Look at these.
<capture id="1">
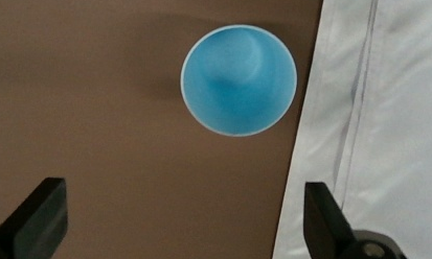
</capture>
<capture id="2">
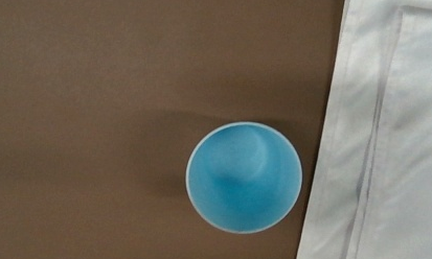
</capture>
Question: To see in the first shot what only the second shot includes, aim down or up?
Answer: Up

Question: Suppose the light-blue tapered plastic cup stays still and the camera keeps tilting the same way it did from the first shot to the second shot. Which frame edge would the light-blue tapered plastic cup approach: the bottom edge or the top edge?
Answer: The bottom edge

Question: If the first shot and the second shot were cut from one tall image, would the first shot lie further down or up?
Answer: Down

